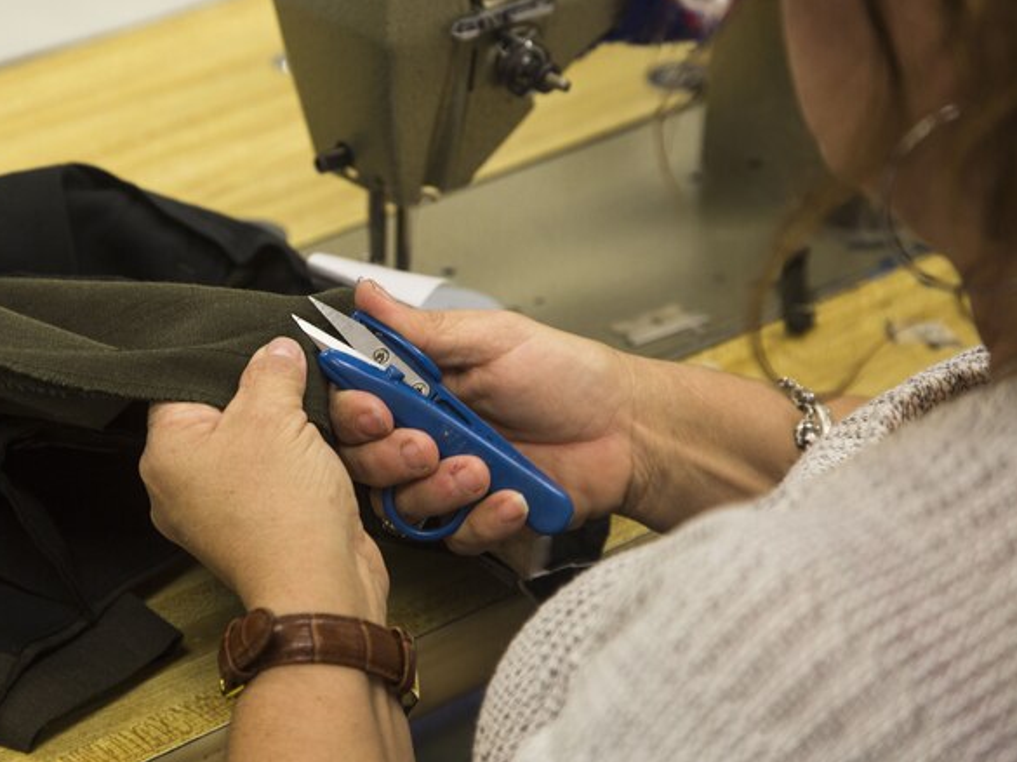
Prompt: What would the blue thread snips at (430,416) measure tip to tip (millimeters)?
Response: I'd say 117 millimeters.

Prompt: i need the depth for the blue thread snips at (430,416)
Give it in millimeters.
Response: Looks like 732 millimeters.

